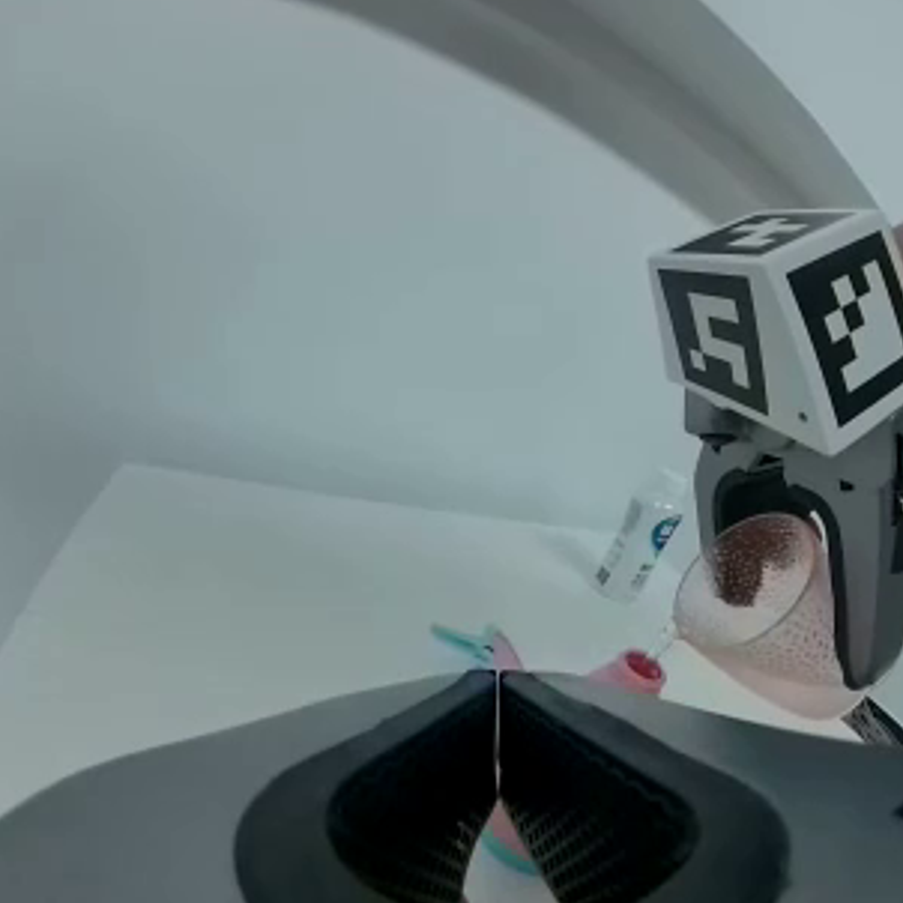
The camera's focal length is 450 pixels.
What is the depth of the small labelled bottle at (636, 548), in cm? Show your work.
True span ≈ 17.7 cm
Edge pixels: (613, 595), (674, 472)
Span in the image = √((674 - 613)² + (595 - 472)²) = 137 px
Distance = focal length · true span / span in the image = 450 · 17.7 / 137 = 58.1 cm
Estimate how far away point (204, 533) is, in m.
0.395
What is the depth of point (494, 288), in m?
0.576
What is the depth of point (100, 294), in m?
0.405
